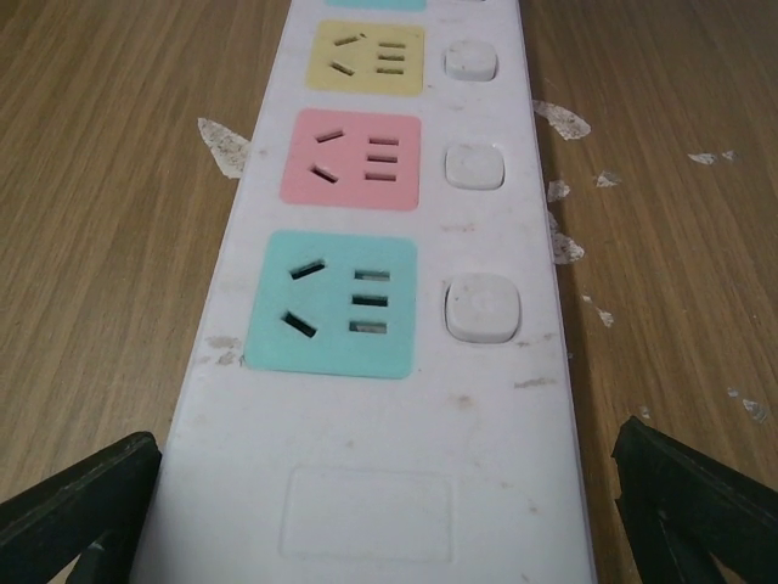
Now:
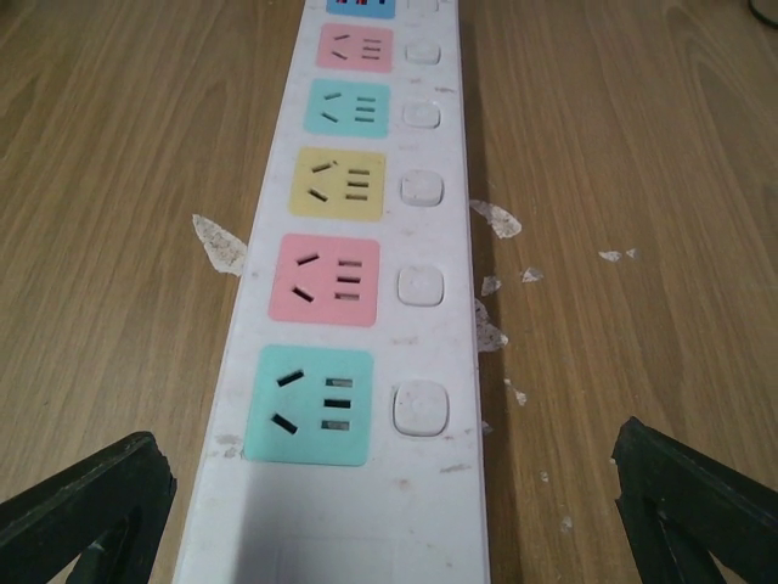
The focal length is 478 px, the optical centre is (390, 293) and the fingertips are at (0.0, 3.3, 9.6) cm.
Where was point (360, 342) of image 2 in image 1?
[398, 228]
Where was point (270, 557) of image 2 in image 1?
[276, 493]
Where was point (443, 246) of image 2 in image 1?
[501, 123]
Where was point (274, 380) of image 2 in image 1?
[286, 271]
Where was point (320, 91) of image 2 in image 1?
out of view
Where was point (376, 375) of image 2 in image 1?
[421, 267]
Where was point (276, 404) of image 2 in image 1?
[288, 300]
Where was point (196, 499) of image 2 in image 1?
[179, 416]
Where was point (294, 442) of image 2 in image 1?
[313, 347]
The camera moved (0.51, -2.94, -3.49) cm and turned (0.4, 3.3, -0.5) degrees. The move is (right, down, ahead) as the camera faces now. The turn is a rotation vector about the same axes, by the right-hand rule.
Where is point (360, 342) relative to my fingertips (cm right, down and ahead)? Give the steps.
In image 1: (398, 228)
Lens distortion: small
Corrected for the turn = (398, 228) rotated by (-0.4, -3.3, 0.5) degrees = (371, 231)
Disparity in y = 231 - 342 = -111 px
Pixels from centre = 231 - 293 = -62 px
Depth = (focal length * move down - pixels from centre * move ahead) / disparity = (478 * (-2.94) - (-62) * (-3.49)) / (-111) = (-1405.32 - 216.38) / (-111) = -1621.7 / (-111) = 14.6 cm
Right of the camera = (x - centre x) * depth / focal length = (360 - 390) * 14.6 / 478 = -0.9 cm
Down from the camera = (y - centre y) * depth / focal length = (342 - 293) * 14.6 / 478 = 1.5 cm
Offset = (right, down, depth) - fingertips = (-0.9, 1.5, 14.6) - (0.0, 3.3, 9.6) = (-0.9, -1.8, 5.0) cm
Between the fingers? no
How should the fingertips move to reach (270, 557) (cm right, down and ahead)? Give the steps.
In image 1: (276, 493)
Lens distortion: small
Corrected for the turn = (276, 493) rotated by (-0.4, -3.3, 0.5) degrees = (244, 499)
Disparity in y = 499 - 557 = -58 px
Pixels from centre = 499 - 293 = 206 px
Depth = (focal length * move down - pixels from centre * move ahead) / disparity = (478 * (-2.94) - 206 * (-3.49)) / (-58) = (-1405.32 - (-718.94)) / (-58) = -686.38 / (-58) = 11.8 cm
Right of the camera = (x - centre x) * depth / focal length = (270 - 390) * 11.8 / 478 = -3.0 cm
Down from the camera = (y - centre y) * depth / focal length = (557 - 293) * 11.8 / 478 = 6.5 cm
Offset = (right, down, depth) - fingertips = (-3.0, 6.5, 11.8) - (0.0, 3.3, 9.6) = (-3.0, 3.2, 2.2) cm
Between the fingers? no
